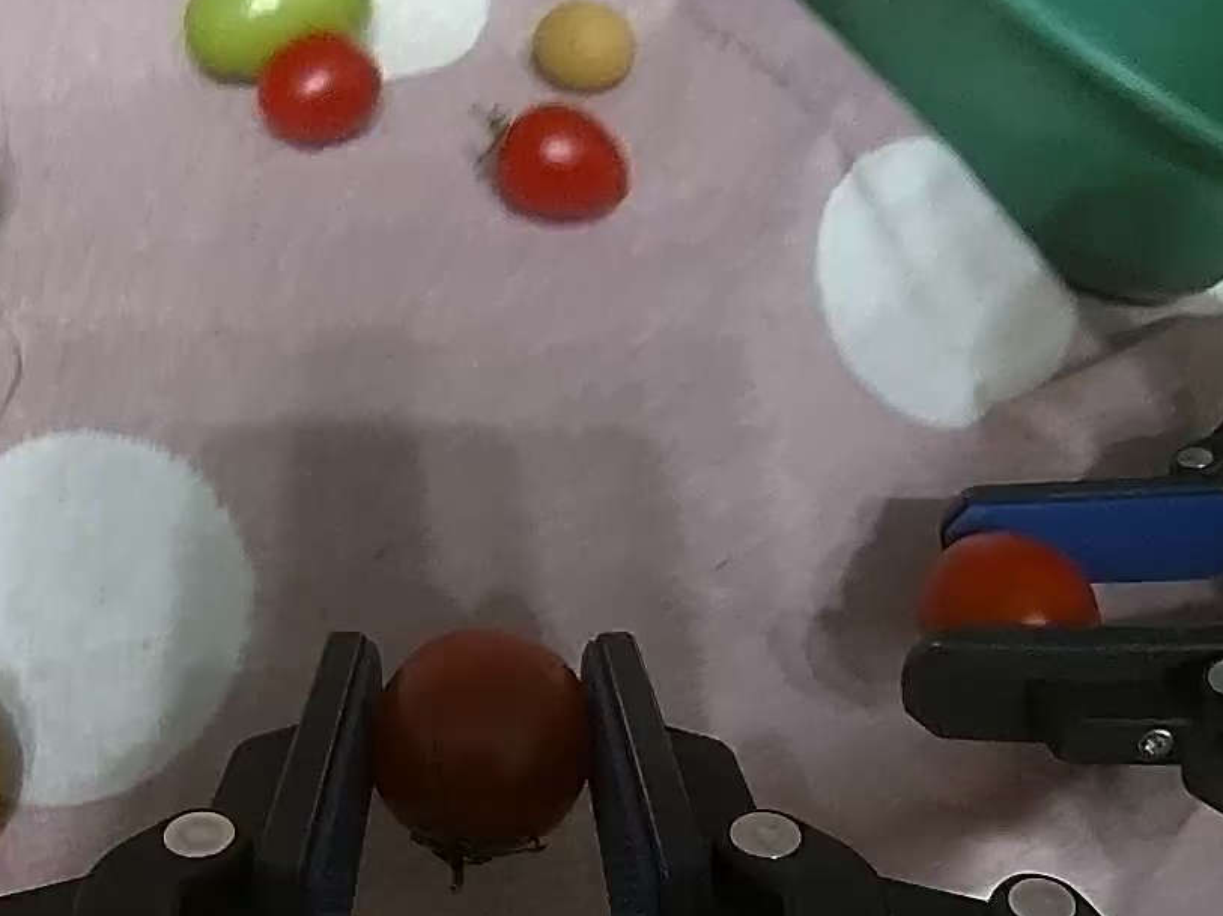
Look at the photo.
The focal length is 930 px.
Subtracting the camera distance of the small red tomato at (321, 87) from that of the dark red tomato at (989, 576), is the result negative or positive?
negative
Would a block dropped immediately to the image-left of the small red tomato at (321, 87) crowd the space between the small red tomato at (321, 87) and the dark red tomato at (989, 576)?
no
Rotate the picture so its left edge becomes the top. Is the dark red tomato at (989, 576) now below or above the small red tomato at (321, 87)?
below
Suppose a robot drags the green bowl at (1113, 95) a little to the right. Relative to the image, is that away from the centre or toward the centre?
away from the centre
